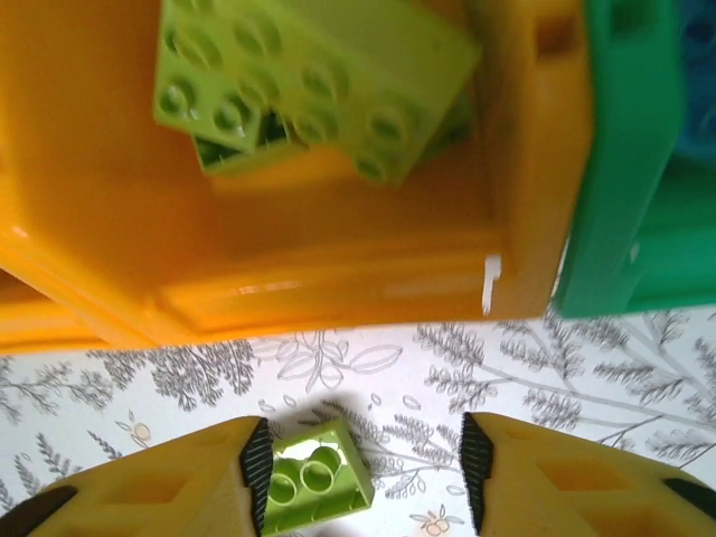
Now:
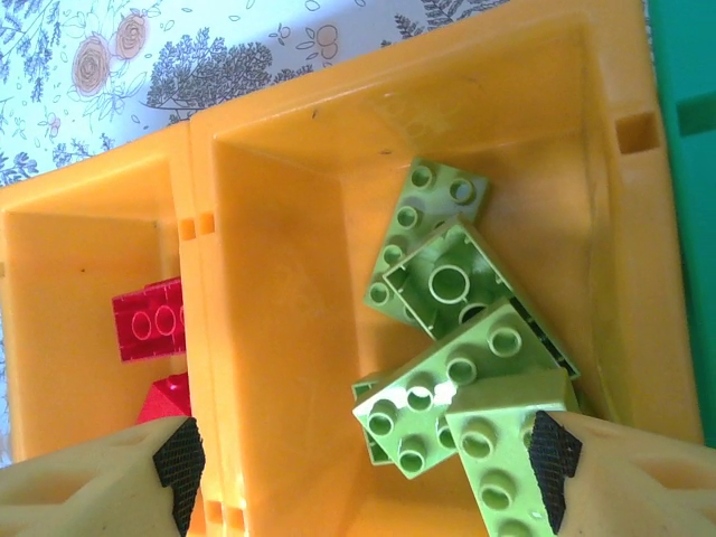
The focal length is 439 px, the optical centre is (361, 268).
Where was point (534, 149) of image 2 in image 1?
out of view
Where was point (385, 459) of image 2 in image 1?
[224, 169]
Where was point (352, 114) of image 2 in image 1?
out of view
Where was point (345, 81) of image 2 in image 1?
out of view
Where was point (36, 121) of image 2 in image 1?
out of view
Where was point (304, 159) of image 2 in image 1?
out of view
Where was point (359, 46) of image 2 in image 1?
out of view
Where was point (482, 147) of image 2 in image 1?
out of view
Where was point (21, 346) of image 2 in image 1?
out of view
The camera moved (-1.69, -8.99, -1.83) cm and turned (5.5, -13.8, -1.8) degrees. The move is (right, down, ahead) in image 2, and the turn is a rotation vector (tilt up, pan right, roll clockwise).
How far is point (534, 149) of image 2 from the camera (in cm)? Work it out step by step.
Same point in image 1: out of view, so can't triangulate
Depth by eye: about 16.1 cm
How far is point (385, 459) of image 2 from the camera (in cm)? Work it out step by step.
Same point in image 1: (224, 169)
Lens distortion: small
Without the rotation = (224, 169) rotated by (-5.5, 13.8, 1.8) degrees = (338, 214)
Shift in y = 214 - 459 = -245 px
Pixels from centre = 214 - 268 = -54 px
Depth = (focal length * move down - pixels from centre * move ahead) / shift = (439 * (-8.99) - (-54) * (-1.83)) / (-245) = (-3946.61 - 98.82) / (-245) = -4045.43 / (-245) = 16.5 cm
